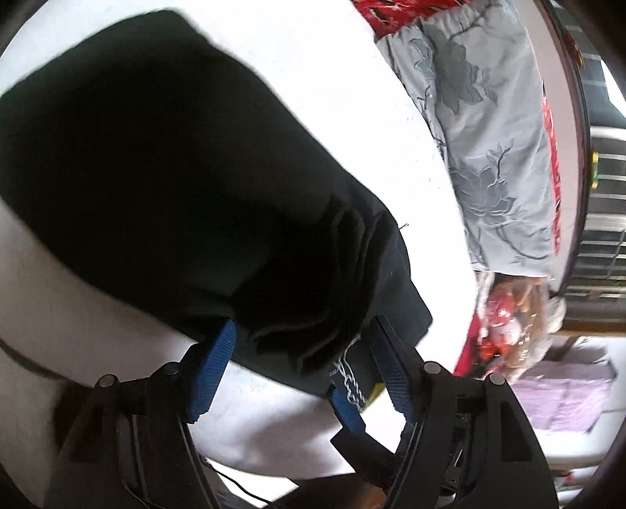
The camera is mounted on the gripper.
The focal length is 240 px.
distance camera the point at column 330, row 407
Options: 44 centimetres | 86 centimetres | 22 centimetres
22 centimetres
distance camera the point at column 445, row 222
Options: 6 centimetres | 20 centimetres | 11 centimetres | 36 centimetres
36 centimetres
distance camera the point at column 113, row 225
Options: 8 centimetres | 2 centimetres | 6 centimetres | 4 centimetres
8 centimetres
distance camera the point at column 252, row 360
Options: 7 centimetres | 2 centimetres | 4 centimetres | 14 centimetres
14 centimetres
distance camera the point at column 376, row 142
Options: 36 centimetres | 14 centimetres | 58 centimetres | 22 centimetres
22 centimetres
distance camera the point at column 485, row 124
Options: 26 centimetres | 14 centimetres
26 centimetres
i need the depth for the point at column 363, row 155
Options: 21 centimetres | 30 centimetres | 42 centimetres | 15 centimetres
21 centimetres
